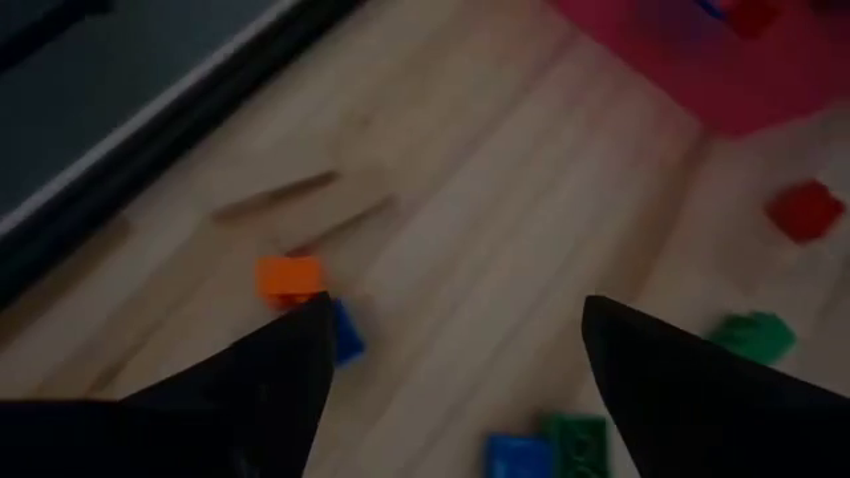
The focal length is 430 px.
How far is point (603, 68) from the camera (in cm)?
31.9
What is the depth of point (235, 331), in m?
0.239
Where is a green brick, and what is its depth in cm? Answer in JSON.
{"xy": [577, 432], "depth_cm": 22.8}
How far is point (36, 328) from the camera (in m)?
0.226
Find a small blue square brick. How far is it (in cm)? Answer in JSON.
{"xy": [521, 457], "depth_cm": 22.3}
